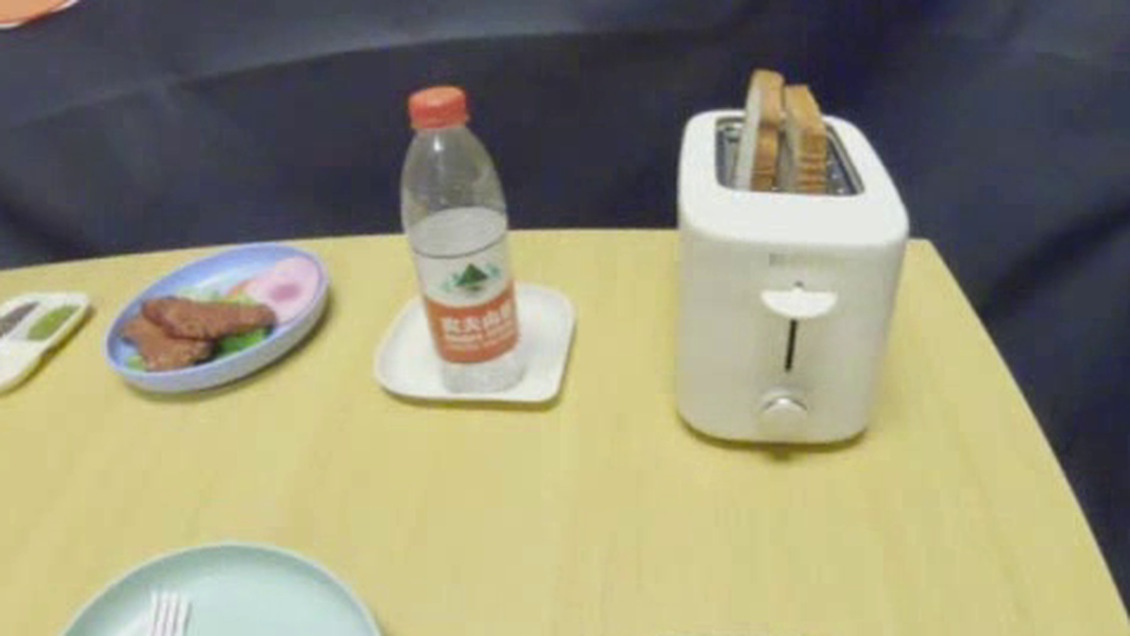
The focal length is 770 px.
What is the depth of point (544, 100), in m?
0.705
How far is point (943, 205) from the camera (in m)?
0.761
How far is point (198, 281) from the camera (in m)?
0.615
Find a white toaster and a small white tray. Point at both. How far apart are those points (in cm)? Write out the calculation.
White toaster: at (791, 255), depth ≈ 35.9 cm
Small white tray: at (411, 373), depth ≈ 52.9 cm
Offset across the image ≈ 24.2 cm
Depth offset = 52.9 - 35.9 = 17.0 cm
Total distance = sqrt(offset across the image^2 + depth offset^2) = sqrt(24.2^2 + 17.0^2) = 29.6 cm
